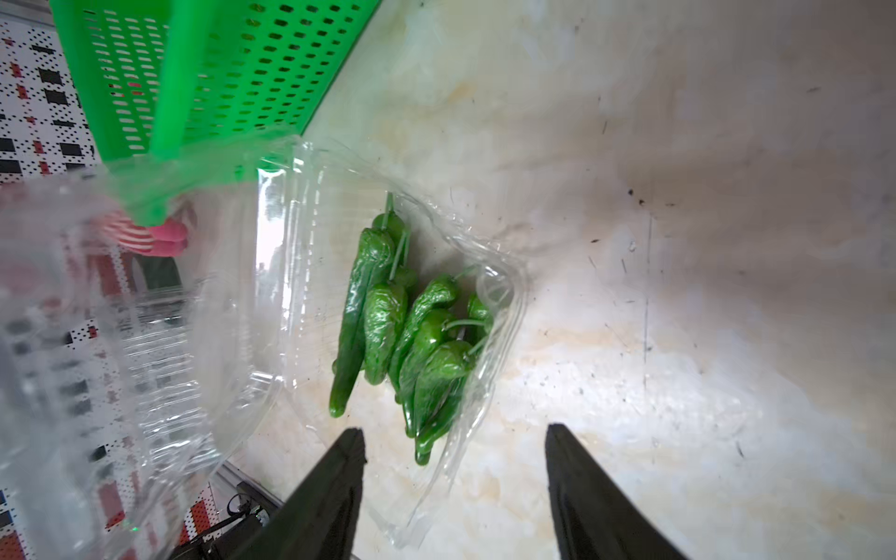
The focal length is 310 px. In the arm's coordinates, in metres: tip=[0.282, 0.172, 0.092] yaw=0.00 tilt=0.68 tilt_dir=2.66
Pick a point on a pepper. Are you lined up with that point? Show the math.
Pepper: pixel (374, 243)
Going straight down, the gripper lands at: (549, 355)
Offset right in the image ~ -0.094 m
Offset up in the image ~ 0.053 m
Image right, in the arm's axes = (cos(yaw), sin(yaw)) = (cos(0.00), sin(0.00)) = (1.000, 0.000)
Image up, in the arm's axes = (-sin(yaw), cos(yaw)) = (0.000, 1.000)
Move = offset right * image right + offset up * image up = -0.094 * (1.000, 0.000) + 0.053 * (0.000, 1.000) = (-0.094, 0.053) m
Target = tip + move = (0.282, 0.172) + (-0.094, 0.053) = (0.188, 0.225) m
Distance to move = sqrt((-0.094)**2 + 0.053**2) = 0.108 m
Lined up (within 0.02 m)? 0.108 >= 0.02, so no
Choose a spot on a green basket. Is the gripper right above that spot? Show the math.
Green basket: pixel (253, 59)
Going straight down, the gripper lands at: (549, 355)
Offset right in the image ~ -0.136 m
Offset up in the image ~ 0.141 m
Image right, in the arm's axes = (cos(yaw), sin(yaw)) = (cos(0.00), sin(0.00)) = (1.000, 0.000)
Image up, in the arm's axes = (-sin(yaw), cos(yaw)) = (0.000, 1.000)
Move = offset right * image right + offset up * image up = -0.136 * (1.000, 0.000) + 0.141 * (0.000, 1.000) = (-0.136, 0.141) m
Target = tip + move = (0.282, 0.172) + (-0.136, 0.141) = (0.146, 0.313) m
Distance to move = sqrt((-0.136)**2 + 0.141**2) = 0.196 m
Lined up (within 0.02 m)? 0.196 >= 0.02, so no
